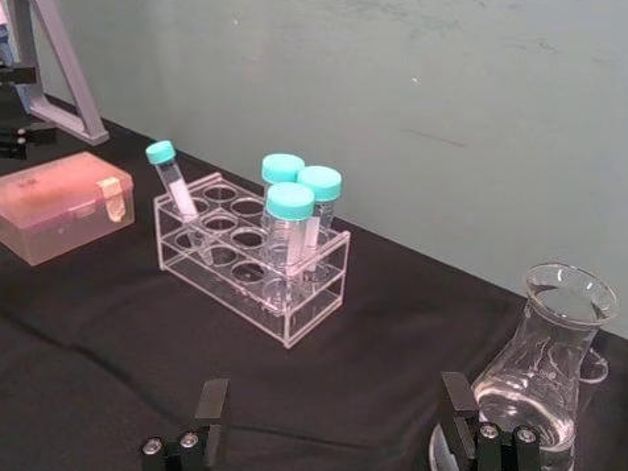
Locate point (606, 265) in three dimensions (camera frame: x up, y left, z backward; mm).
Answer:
(-47, -451, -801)

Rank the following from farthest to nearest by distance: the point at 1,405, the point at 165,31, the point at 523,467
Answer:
the point at 165,31, the point at 1,405, the point at 523,467

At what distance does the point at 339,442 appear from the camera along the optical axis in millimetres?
347

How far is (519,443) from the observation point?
0.131 metres

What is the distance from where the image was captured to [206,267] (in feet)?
1.559

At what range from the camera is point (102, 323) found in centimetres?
41.5

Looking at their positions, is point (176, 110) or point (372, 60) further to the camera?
point (176, 110)

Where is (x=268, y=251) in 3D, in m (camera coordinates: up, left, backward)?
(-0.012, 0.035, -0.395)

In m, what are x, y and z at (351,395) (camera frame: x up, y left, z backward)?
(-0.116, -0.027, -0.381)

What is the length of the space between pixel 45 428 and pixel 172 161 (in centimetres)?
21.2

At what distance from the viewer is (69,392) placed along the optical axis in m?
0.359

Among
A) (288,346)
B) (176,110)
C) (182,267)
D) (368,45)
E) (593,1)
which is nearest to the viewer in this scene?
(288,346)

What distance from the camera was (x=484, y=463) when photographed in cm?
12.7

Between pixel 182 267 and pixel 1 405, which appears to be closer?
pixel 1 405

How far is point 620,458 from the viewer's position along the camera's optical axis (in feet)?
1.148

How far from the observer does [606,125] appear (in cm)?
70.8

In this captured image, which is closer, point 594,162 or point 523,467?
point 523,467

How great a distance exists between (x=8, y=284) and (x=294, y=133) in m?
0.691

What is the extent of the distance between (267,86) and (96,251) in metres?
0.639

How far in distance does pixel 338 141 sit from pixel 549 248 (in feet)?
1.378

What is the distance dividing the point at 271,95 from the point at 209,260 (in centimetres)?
64.4

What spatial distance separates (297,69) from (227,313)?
660 millimetres

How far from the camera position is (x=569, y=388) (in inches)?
10.48
